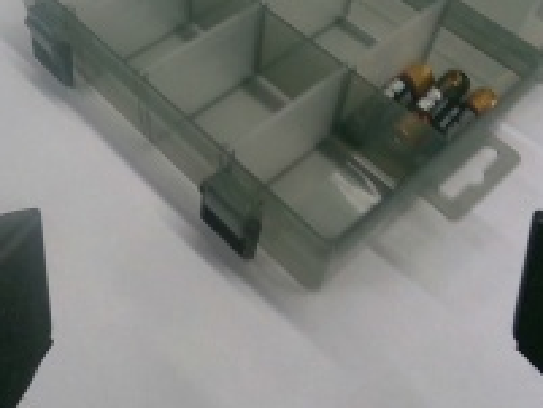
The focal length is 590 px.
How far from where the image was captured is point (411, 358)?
8.37 inches

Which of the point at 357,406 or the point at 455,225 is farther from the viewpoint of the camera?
the point at 455,225

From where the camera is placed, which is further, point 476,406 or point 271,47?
point 271,47

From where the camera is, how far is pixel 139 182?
0.24m

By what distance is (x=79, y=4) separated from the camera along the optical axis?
23.8cm

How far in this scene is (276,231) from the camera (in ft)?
0.66

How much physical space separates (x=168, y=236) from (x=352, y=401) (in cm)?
9.2

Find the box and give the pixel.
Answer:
[171,41]

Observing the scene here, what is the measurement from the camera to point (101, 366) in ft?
0.66

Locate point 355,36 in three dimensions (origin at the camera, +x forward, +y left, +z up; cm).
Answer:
(29.9, -4.1, 8.4)

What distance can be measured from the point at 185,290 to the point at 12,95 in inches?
5.02

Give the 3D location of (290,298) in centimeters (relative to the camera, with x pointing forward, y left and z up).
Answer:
(22.1, -0.7, -3.5)

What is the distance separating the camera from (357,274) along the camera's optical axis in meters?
0.23

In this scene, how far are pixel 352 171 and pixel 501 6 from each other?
139mm

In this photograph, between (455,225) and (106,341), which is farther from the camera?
(455,225)

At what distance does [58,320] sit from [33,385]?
24mm

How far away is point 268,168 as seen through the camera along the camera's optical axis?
23.5cm

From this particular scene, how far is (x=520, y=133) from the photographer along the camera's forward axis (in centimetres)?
27.3
